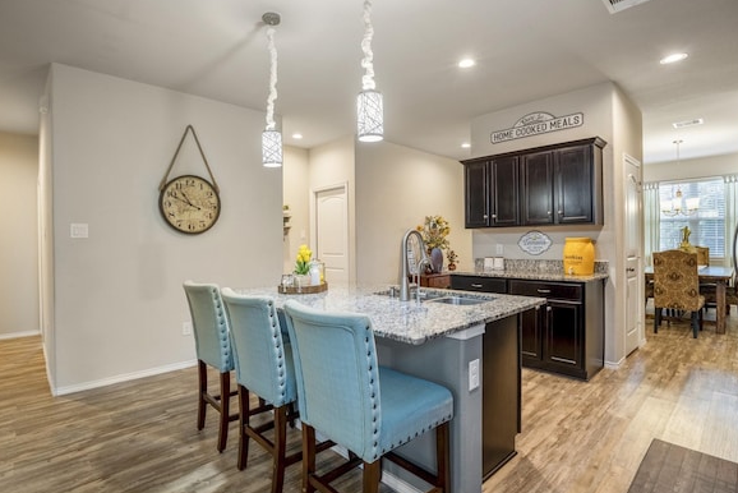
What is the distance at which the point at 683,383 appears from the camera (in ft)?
11.2

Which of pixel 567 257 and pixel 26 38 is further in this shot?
pixel 567 257

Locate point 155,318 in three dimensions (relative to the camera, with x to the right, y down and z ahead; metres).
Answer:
(-1.99, 0.67, 3.74)

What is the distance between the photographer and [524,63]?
3.34 meters

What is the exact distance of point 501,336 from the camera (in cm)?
211

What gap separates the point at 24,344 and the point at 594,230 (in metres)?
6.57

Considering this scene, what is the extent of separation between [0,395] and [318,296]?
2.89 meters

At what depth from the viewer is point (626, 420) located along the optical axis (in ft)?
8.99

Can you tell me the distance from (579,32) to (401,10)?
131cm

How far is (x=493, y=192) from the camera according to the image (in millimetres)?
4412

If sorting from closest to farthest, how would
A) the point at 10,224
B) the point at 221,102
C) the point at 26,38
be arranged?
the point at 26,38
the point at 221,102
the point at 10,224

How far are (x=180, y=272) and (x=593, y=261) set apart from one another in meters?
3.94

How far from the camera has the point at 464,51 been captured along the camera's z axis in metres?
3.14

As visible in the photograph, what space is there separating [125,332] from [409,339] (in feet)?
10.4

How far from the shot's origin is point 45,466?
2.21 m

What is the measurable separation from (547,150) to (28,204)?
21.0ft

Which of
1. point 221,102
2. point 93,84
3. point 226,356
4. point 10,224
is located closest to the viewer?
point 226,356

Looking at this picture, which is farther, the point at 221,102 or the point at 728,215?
the point at 728,215

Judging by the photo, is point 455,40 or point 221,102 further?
point 221,102

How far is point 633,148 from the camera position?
4420mm

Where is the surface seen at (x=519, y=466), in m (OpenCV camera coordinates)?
(0.80, 1.18, 2.19)

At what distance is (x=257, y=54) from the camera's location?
10.3 ft

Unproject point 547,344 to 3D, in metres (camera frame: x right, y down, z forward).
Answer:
(1.62, 0.89, 3.71)
